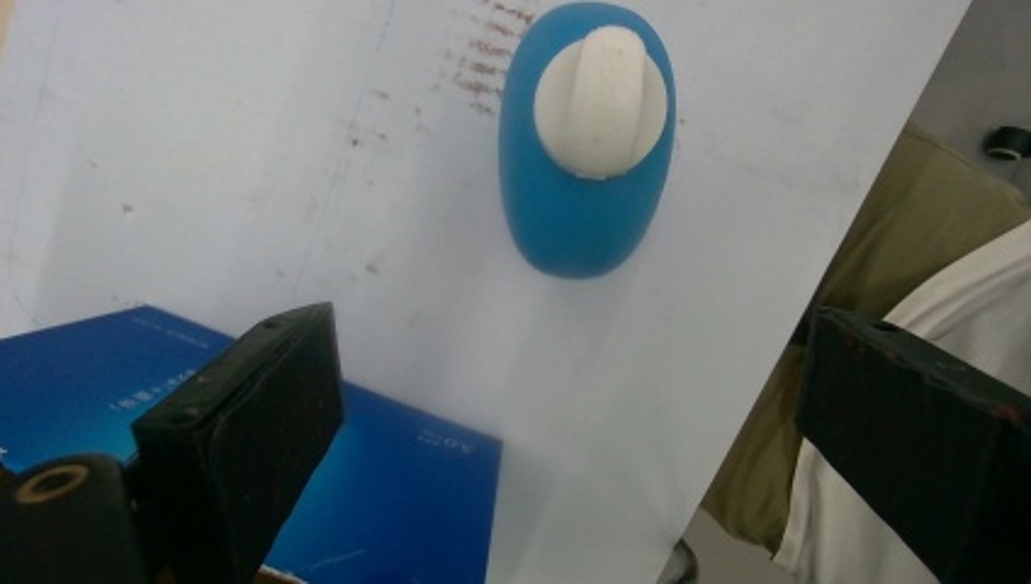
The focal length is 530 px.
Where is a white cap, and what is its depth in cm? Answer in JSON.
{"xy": [599, 100], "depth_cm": 12.1}
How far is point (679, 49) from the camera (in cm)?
29.5
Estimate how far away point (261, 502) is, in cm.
7.1
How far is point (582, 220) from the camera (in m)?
0.148
